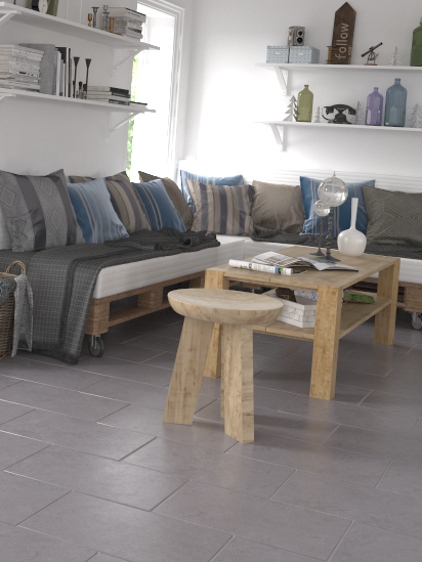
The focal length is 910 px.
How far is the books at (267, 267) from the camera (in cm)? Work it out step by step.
Edges: (228, 262), (305, 271)
Physical span ≈ 36.3 cm
Span in pixels = √((305 - 228)² + (271 - 262)²) = 78 px
Distance from the camera = focal length × physical span / span in pixels = 910 × 36.3 / 78 = 423.5 cm
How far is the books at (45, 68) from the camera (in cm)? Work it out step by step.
Edges: (32, 43), (53, 94)
Physical span ≈ 29.8 cm
Span in pixels = √((53 - 32)² + (94 - 43)²) = 55 px
Distance from the camera = focal length × physical span / span in pixels = 910 × 29.8 / 55 = 493.1 cm
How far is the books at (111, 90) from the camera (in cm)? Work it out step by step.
Edges: (87, 88), (130, 93)
Physical span ≈ 26.9 cm
Span in pixels = √((130 - 87)² + (93 - 88)²) = 43 px
Distance from the camera = focal length × physical span / span in pixels = 910 × 26.9 / 43 = 569.3 cm
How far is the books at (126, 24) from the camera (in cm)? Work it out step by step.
Edges: (108, 24), (142, 29)
Physical span ≈ 22.2 cm
Span in pixels = √((142 - 108)² + (29 - 24)²) = 34 px
Distance from the camera = focal length × physical span / span in pixels = 910 × 22.2 / 34 = 594.2 cm
